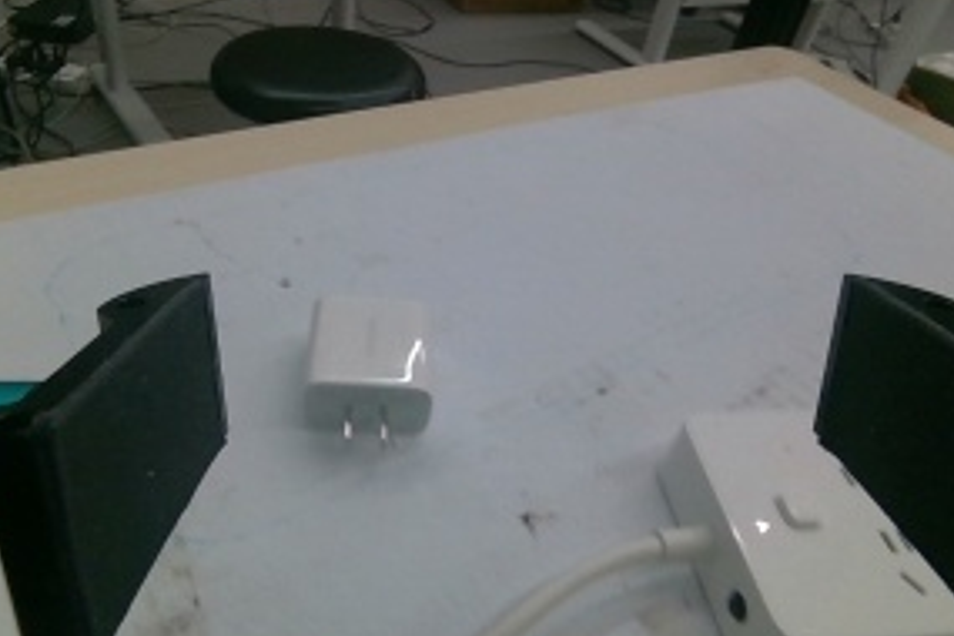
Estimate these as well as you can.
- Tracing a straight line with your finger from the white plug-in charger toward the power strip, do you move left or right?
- right
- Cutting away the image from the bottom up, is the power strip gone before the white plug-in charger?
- yes
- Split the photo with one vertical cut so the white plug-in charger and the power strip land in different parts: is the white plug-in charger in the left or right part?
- left
